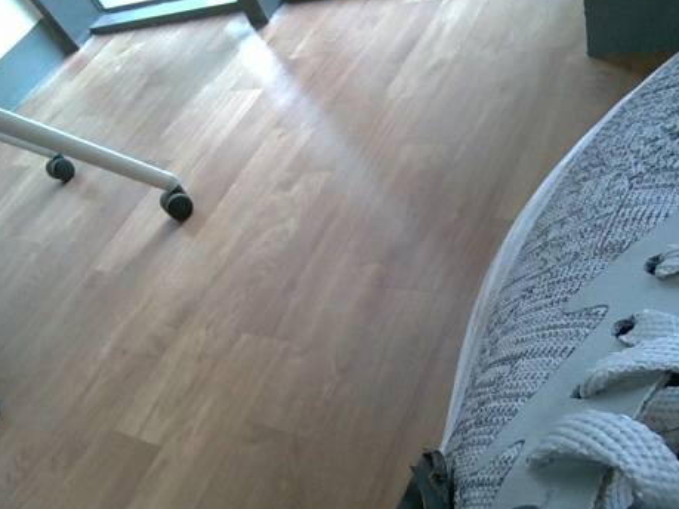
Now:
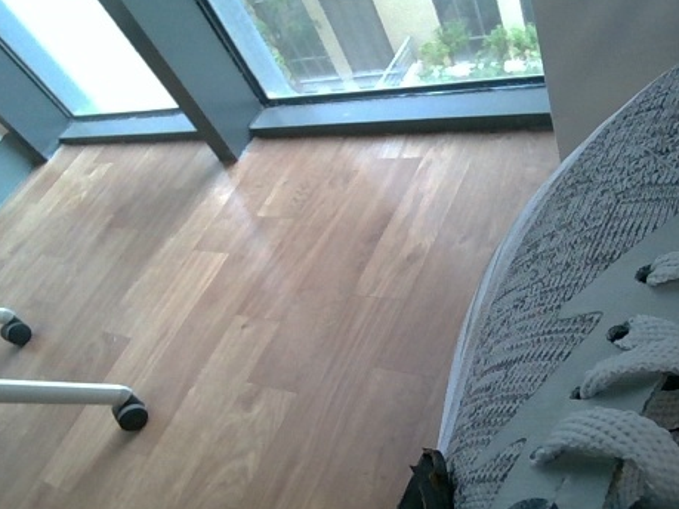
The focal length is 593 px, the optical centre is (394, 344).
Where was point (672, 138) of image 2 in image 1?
moved
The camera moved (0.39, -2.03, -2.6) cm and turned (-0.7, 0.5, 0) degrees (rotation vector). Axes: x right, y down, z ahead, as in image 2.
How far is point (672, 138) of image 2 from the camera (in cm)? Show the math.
Same point in image 1: it moved, so can't triangulate
Estimated depth ≈ 11.9 cm
